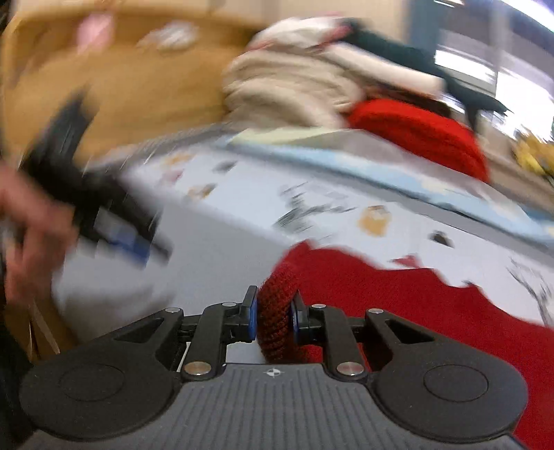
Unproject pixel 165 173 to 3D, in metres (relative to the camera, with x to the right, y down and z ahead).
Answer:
(-0.310, -0.168, 0.683)

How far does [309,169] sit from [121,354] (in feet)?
2.544

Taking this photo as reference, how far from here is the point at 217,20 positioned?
2.902ft

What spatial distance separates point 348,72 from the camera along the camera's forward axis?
2.755 ft

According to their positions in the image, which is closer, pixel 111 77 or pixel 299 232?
pixel 299 232

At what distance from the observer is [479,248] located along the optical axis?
0.488m

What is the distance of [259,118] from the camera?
3.346ft

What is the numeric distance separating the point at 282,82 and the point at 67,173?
98.6 cm

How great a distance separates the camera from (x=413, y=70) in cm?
76.2

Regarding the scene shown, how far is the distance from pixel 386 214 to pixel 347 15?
122.3 cm

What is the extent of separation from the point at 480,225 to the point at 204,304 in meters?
0.754

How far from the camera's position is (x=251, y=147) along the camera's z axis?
87.5 centimetres

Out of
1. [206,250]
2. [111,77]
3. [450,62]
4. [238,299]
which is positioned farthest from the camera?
[450,62]

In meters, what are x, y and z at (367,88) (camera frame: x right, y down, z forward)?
(0.359, -0.558, 0.846)

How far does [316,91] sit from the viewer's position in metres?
0.892

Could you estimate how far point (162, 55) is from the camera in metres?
0.762

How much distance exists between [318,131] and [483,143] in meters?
1.001

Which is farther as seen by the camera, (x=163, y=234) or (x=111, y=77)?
(x=111, y=77)

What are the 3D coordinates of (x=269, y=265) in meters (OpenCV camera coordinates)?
(-0.007, 0.051, 0.409)

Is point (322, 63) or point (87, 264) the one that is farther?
point (322, 63)

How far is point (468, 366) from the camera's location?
0.048 meters

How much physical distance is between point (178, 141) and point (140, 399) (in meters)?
1.044

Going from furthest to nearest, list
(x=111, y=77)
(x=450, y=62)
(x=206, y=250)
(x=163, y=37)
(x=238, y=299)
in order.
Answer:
(x=450, y=62) > (x=163, y=37) > (x=111, y=77) > (x=206, y=250) > (x=238, y=299)
